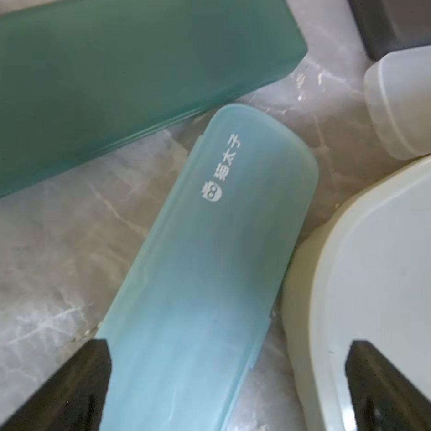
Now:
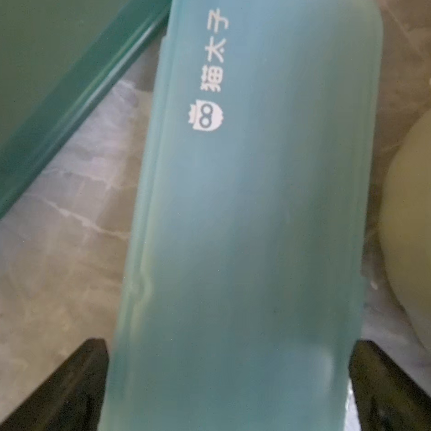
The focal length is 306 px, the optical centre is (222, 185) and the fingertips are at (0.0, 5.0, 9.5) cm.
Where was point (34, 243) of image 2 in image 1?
[69, 207]
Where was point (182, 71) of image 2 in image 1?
[206, 161]
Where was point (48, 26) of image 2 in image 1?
[142, 88]
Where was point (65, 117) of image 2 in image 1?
[125, 139]
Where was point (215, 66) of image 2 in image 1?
[225, 166]
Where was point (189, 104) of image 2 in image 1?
[205, 181]
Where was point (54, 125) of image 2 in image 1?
[117, 141]
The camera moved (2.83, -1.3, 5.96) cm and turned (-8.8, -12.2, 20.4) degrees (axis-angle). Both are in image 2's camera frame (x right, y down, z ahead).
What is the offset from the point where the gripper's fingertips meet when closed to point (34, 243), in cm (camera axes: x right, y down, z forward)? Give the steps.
Same point in image 1: (69, 207)
Lens distortion: small
Without the rotation = (69, 207) rotated by (8.8, 12.2, -20.4) degrees = (151, 198)
Parallax in x = 151 − 34 = 117 px
Pixels from centre = 151 − 222 = -71 px
Depth = (focal length × move right − pixels from centre × move ahead) ÷ parallax = (306 × 2.83 − (-71) × 5.96) ÷ 117 = (865.98 − (-423.16)) ÷ 117 = 1289.14 ÷ 117 = 11.0 cm
Right of the camera = (x − centre x) × depth ÷ focal length = (34 − 222) × 11.0 ÷ 306 = -6.8 cm
Down from the camera = (y − centre y) × depth ÷ focal length = (243 − 185) × 11.0 ÷ 306 = 2.1 cm
Offset = (right, down, depth) − fingertips = (-6.8, 2.1, 11.0) − (0.0, 5.0, 9.5) = (-6.8, -2.9, 1.5) cm
If I closed now, would that point be between the fingertips? no
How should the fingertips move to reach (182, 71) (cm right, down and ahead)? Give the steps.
Same point in image 1: (206, 161)
Lens distortion: small
Without the rotation = (206, 161) rotated by (8.8, 12.2, -20.4) degrees = (255, 109)
Parallax in x = 255 − 182 = 73 px
Pixels from centre = 255 − 222 = 33 px
Depth = (focal length × move right − pixels from centre × move ahead) ÷ parallax = (306 × 2.83 − 33 × 5.96) ÷ 73 = (865.98 − 196.68) ÷ 73 = 669.3 ÷ 73 = 9.2 cm
Right of the camera ≈ -1.2 cm
Down from the camera ≈ -3.2 cm
Offset = (right, down, depth) − fingertips = (-1.2, -3.2, 9.2) − (0.0, 5.0, 9.5) = (-1.2, -8.2, -0.3) cm
If I closed now, would that point be between the fingertips? no
